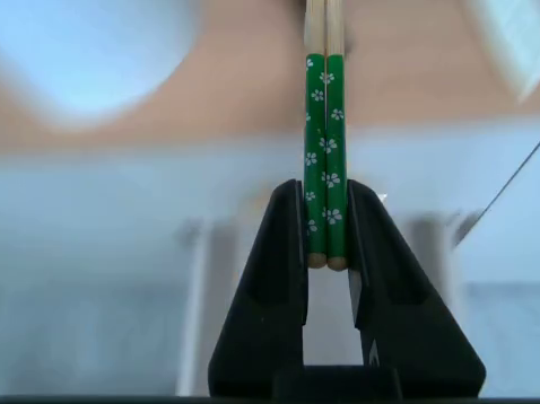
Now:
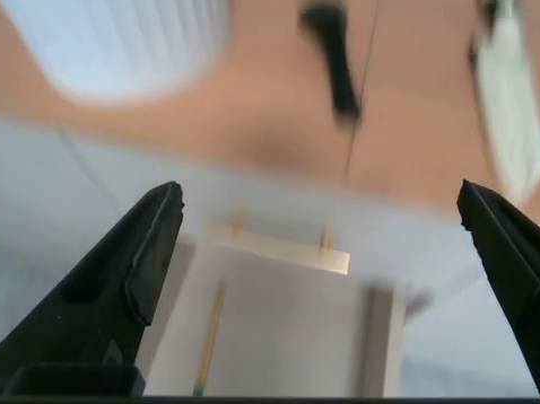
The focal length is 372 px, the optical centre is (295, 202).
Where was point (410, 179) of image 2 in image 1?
[413, 102]
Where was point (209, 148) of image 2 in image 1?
[218, 129]
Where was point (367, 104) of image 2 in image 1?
[355, 43]
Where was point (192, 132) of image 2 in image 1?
[200, 120]
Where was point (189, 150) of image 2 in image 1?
[201, 137]
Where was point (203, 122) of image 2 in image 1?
[207, 108]
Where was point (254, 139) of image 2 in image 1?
[257, 109]
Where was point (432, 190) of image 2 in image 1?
[436, 106]
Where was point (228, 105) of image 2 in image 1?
[225, 85]
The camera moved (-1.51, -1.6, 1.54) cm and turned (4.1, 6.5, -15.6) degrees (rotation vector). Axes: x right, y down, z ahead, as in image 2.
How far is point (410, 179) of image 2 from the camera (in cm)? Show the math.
Same point in image 1: (413, 102)
Lens distortion: small
Without the rotation = (413, 102) rotated by (-4.1, -6.5, 15.6) degrees = (385, 160)
Disparity in x = 385 - 410 = -25 px
Pixels from centre = 385 - 295 = 90 px
Depth = (focal length × move right - pixels from centre × move ahead) / disparity = (372 × (-1.51) - 90 × 1.54) / (-25) = (-561.72 - 138.6) / (-25) = -700.32 / (-25) = 28.0 cm
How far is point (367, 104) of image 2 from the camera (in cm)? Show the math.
Same point in image 1: (355, 43)
Lens distortion: small
Without the rotation = (355, 43) rotated by (-4.1, -6.5, 15.6) degrees = (347, 91)
Disparity in x = 347 - 367 = -20 px
Pixels from centre = 347 - 295 = 52 px
Depth = (focal length × move right - pixels from centre × move ahead) / disparity = (372 × (-1.51) - 52 × 1.54) / (-20) = (-561.72 - 80.08) / (-20) = -641.8 / (-20) = 32.1 cm
